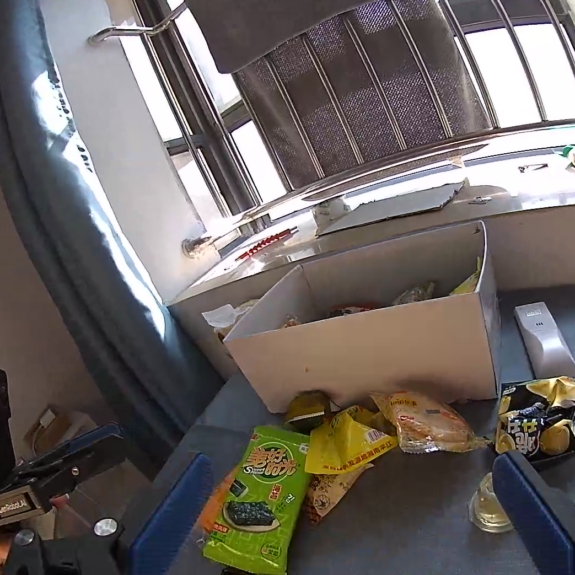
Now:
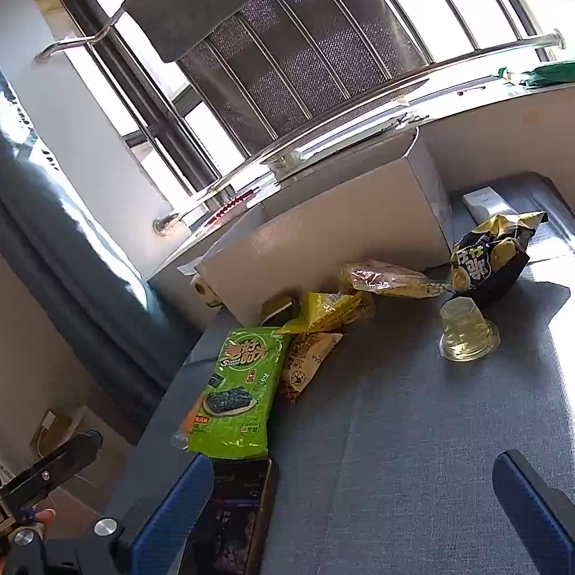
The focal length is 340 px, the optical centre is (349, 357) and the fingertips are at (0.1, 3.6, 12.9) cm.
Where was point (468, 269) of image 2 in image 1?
[516, 441]
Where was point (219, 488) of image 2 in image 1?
out of view
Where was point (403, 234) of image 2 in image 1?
[454, 368]
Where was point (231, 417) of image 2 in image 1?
[252, 533]
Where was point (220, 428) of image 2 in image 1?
[240, 543]
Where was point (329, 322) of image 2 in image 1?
[365, 460]
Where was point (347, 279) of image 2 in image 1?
[389, 417]
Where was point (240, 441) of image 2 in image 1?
[260, 560]
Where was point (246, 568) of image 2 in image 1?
out of view
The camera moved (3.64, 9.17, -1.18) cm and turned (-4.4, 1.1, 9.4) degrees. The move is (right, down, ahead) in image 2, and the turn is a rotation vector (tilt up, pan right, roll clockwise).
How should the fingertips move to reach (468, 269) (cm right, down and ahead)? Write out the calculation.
Match in image 1: (516, 441)
Lens distortion: too large to triangulate
Depth ≈ 24.2 cm
Right of the camera ≈ 9.1 cm
Down from the camera ≈ -6.7 cm
Offset = (right, down, depth) − fingertips = (9.1, -6.7, 24.2) − (0.1, 3.6, 12.9) = (9.0, -10.3, 11.3) cm
Is that point where the fingertips would close? no
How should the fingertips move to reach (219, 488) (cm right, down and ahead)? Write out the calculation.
Match in image 1: out of view, so can't triangulate
Depth ≈ 24.8 cm
Right of the camera ≈ -10.6 cm
Down from the camera ≈ 10.7 cm
Offset = (right, down, depth) − fingertips = (-10.6, 10.7, 24.8) − (0.1, 3.6, 12.9) = (-10.7, 7.1, 11.9) cm
Is that point where the fingertips would close? no
